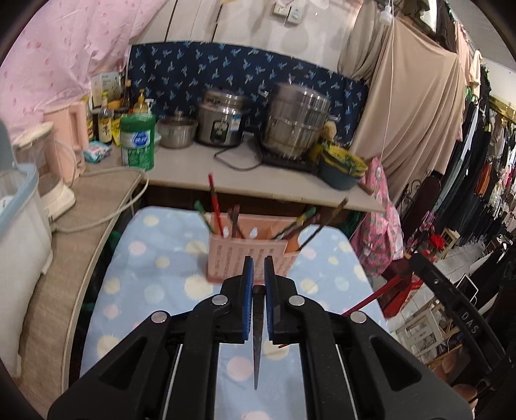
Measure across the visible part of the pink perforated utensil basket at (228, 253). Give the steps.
True size ≈ 14.1 cm
Edge pixels: (208, 248), (285, 249)
Size in the image = √((285 - 208)² + (249 - 248)²) = 77 px
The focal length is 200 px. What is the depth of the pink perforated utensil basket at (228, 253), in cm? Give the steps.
Depth = focal length × true size / size in the image = 200 × 14.1 / 77 = 36.6 cm
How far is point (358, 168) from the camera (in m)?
0.78
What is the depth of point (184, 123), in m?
0.75
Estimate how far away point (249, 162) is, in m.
0.84
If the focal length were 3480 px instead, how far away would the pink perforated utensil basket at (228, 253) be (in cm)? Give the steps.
Depth = focal length × true size / size in the image = 3480 × 14.1 / 77 = 637.2 cm
